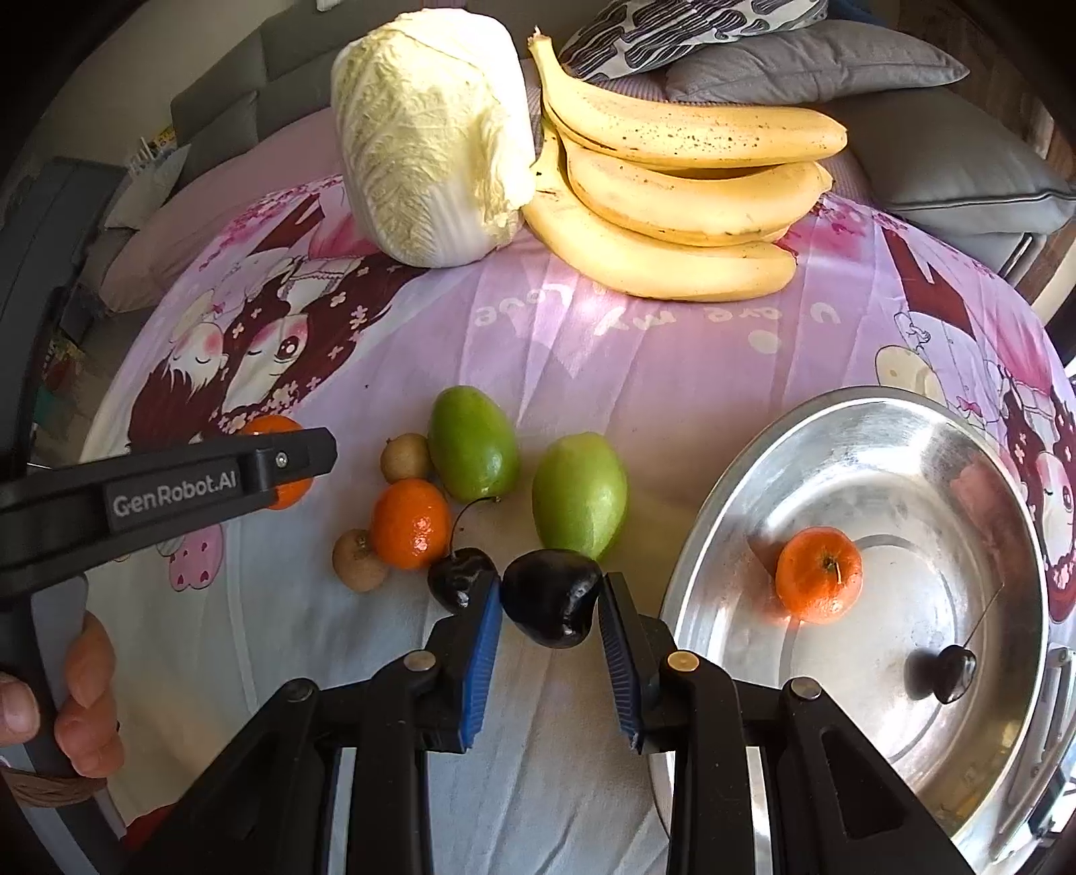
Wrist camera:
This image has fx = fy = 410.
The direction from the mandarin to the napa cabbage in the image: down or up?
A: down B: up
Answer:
B
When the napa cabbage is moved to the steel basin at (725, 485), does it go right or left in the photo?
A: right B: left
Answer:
A
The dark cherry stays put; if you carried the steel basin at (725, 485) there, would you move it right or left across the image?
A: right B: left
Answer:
B
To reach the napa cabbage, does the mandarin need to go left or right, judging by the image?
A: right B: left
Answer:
B
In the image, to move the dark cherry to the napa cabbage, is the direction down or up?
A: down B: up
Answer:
B
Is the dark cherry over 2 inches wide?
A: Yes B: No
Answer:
B
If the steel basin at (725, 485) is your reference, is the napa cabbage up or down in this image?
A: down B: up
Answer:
B
